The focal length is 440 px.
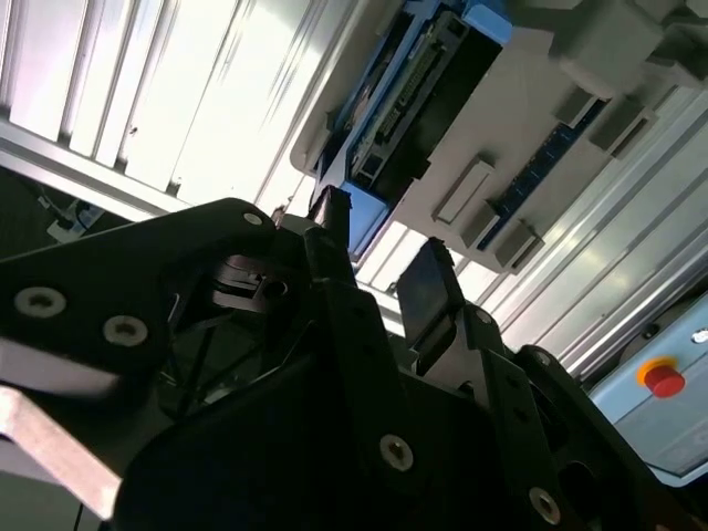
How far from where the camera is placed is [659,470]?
50.6 cm

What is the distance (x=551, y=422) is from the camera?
0.11 m

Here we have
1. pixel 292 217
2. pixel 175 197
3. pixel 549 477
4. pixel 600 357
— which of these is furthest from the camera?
pixel 600 357

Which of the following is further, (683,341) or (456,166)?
(683,341)

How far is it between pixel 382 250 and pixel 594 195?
17.7cm

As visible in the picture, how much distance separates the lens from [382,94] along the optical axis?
0.18 metres

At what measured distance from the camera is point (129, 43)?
282mm

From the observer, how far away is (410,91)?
158mm

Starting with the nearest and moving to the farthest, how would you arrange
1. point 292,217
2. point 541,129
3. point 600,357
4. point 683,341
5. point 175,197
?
point 292,217, point 541,129, point 175,197, point 683,341, point 600,357

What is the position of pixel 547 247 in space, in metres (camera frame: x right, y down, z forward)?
(0.167, -0.013, 0.375)

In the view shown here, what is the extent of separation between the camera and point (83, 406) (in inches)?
2.53

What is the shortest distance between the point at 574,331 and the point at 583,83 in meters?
0.32

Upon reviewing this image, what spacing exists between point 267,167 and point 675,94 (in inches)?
11.79

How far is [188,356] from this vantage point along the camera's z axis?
1.42 m

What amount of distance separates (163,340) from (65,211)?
137.4 centimetres

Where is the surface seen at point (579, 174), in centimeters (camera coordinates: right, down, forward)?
(17.4, -6.8, 33.4)

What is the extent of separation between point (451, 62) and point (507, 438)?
12.4 centimetres

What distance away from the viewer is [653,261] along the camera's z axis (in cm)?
38.7

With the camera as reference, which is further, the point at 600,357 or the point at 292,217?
the point at 600,357

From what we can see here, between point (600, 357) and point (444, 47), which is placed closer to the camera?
point (444, 47)

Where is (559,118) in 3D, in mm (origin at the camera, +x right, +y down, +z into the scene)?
(144, -100, 302)

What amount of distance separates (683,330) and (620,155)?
186mm

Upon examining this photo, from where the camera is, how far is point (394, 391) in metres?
0.08
